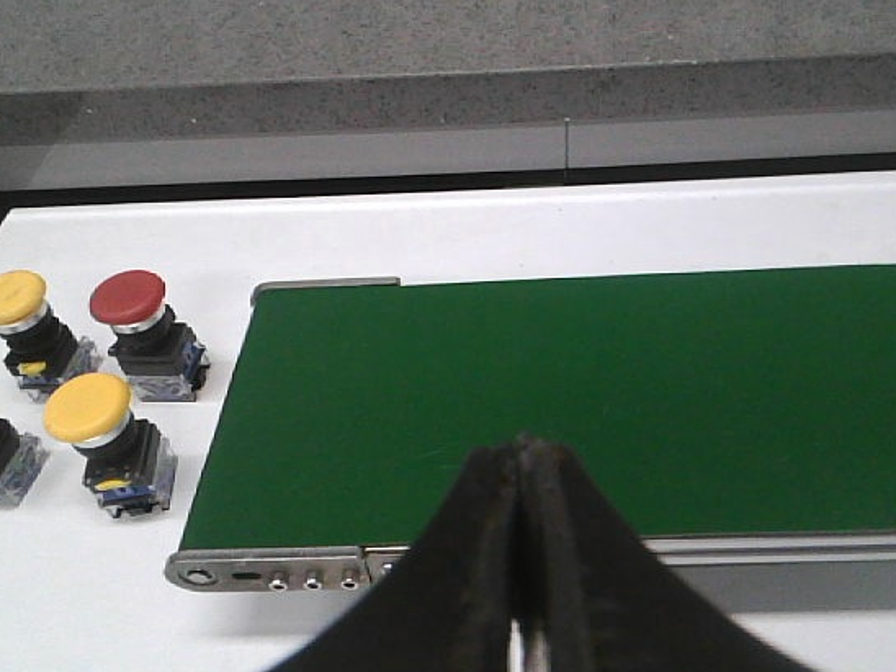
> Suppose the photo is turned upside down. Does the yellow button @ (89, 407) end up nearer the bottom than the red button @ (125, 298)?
no
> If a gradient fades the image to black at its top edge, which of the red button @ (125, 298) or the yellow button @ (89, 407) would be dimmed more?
the red button
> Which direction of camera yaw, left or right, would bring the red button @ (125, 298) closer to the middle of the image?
left
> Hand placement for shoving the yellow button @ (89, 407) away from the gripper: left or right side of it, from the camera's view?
right
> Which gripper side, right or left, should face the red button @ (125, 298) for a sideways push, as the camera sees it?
left
